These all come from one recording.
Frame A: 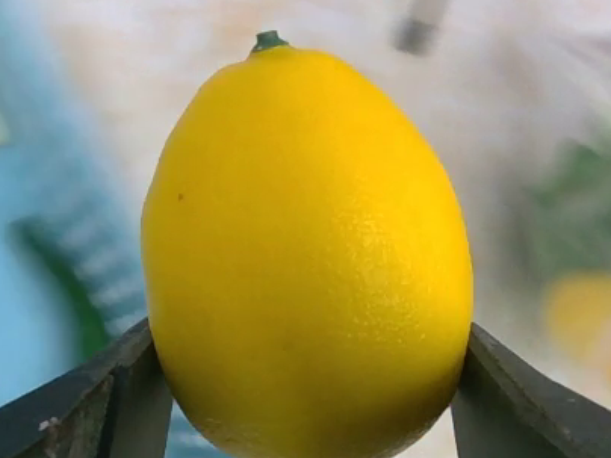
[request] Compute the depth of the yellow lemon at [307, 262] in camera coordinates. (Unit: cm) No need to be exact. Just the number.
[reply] 10
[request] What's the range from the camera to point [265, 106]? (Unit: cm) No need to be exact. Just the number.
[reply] 11
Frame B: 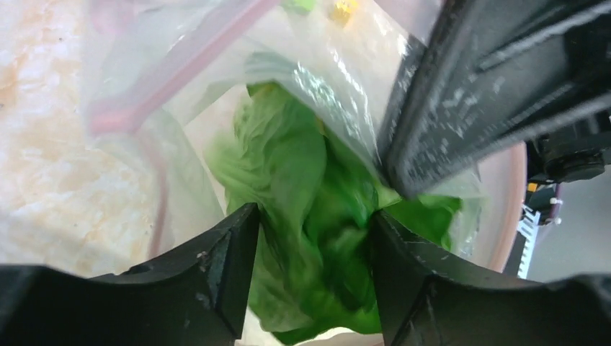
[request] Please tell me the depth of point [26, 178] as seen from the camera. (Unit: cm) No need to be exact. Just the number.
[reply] 27
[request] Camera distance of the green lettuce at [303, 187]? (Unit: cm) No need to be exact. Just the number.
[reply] 12
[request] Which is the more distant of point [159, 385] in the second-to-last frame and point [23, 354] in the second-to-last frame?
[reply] point [23, 354] in the second-to-last frame
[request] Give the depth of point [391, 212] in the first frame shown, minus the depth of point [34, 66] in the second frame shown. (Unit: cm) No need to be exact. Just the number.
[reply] -19
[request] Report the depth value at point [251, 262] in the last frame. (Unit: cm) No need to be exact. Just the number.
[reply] 13
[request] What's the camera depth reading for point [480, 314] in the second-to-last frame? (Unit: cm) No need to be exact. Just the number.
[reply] 44
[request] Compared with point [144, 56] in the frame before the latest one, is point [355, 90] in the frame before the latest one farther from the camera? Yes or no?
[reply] no
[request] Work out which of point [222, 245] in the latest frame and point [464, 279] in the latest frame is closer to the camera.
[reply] point [464, 279] in the latest frame
